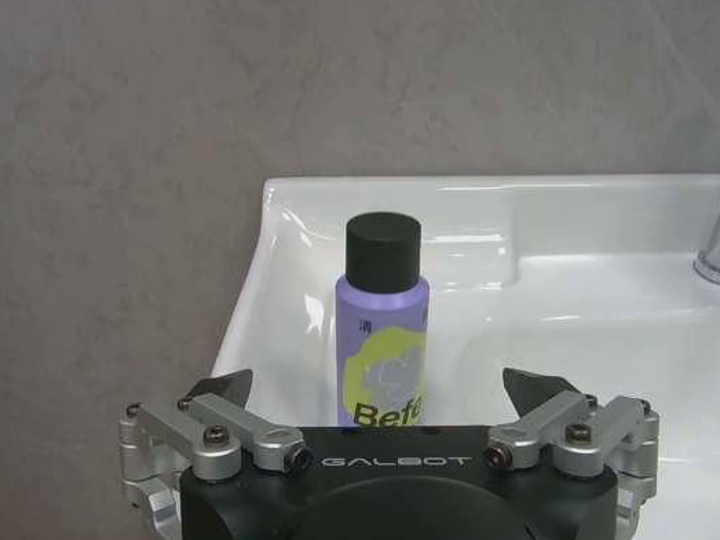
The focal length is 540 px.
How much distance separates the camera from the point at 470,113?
45.1cm

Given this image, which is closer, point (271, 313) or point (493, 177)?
point (271, 313)

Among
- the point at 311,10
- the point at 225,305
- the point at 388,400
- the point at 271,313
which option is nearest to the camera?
the point at 388,400

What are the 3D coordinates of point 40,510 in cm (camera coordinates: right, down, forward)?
(-40.0, 30.1, 67.5)

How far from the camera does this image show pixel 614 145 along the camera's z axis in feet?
1.522

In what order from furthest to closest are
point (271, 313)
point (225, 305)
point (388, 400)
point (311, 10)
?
point (225, 305) > point (311, 10) > point (271, 313) > point (388, 400)

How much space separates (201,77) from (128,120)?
7.4 cm

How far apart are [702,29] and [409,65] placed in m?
0.232

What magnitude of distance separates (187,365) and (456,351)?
31.5 centimetres

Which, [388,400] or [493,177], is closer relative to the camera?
[388,400]

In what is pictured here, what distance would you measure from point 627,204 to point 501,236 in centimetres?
11.0

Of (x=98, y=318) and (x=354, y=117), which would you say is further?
(x=98, y=318)

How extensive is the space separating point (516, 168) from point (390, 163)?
11.0cm

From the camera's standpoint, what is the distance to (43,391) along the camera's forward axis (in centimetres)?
58.6

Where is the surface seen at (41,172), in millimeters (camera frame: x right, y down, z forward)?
(-281, -86, 470)

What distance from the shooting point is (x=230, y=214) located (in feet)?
1.608

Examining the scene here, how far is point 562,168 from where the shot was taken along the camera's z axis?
1.550 ft

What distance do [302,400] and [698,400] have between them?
1.020 ft

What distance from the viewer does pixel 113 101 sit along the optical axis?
0.442 meters

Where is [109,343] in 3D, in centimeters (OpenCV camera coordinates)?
(-25.9, 7.6, 55.7)

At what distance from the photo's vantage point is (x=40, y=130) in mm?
452

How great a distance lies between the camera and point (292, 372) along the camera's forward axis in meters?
0.320

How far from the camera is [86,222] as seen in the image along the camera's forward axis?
493mm
